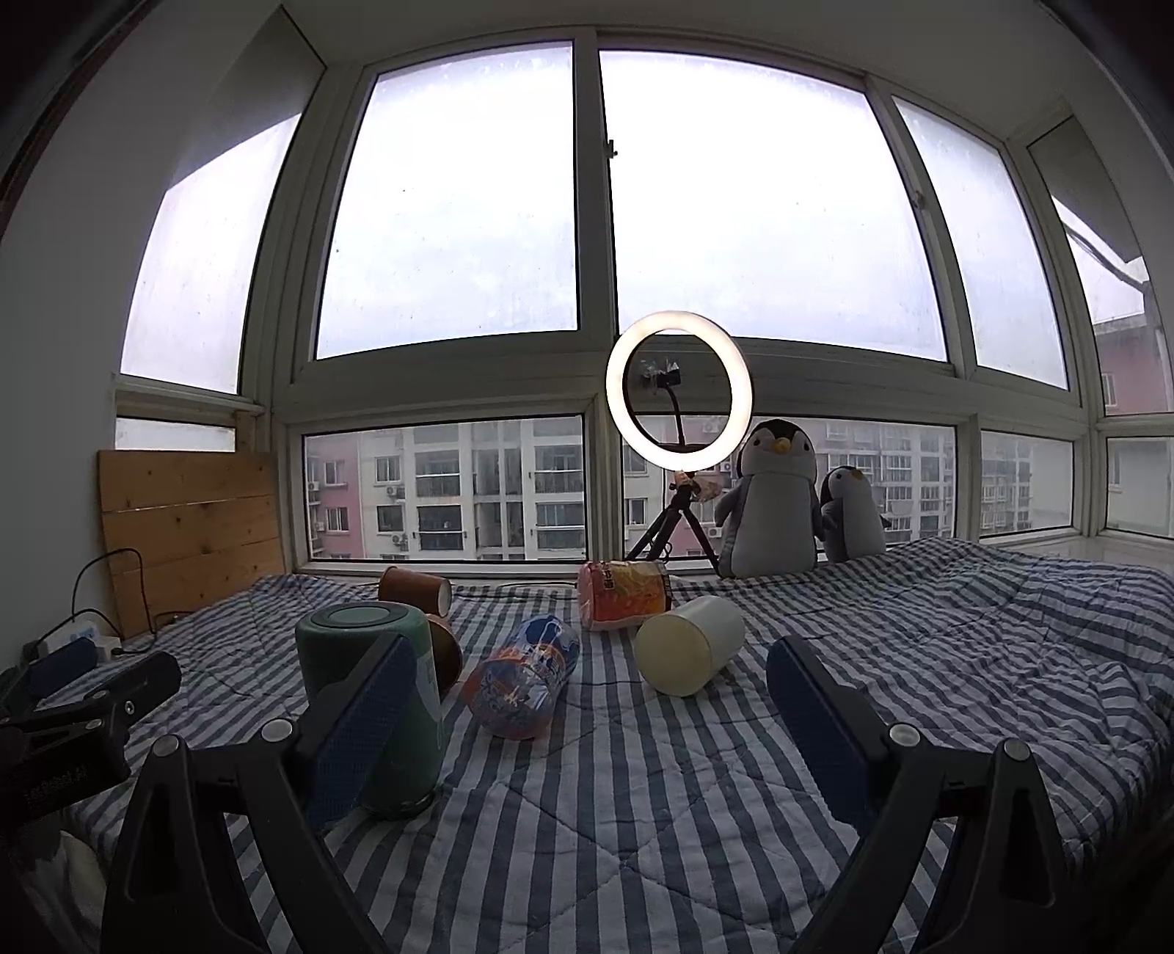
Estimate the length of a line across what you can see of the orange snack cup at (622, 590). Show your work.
Real size ≈ 7.7 cm
Edges: (620, 562), (626, 626)
Apparent size = √((626 - 620)² + (626 - 562)²) = 64 px
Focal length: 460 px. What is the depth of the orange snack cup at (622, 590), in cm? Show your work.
Depth = focal length × real size / apparent size = 460 × 7.7 / 64 = 55.3 cm
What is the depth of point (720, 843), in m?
0.184
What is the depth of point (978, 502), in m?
0.821
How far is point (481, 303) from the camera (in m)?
0.830
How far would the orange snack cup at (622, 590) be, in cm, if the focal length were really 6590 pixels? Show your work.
Depth = focal length × real size / apparent size = 6590 × 7.7 / 64 = 792.9 cm
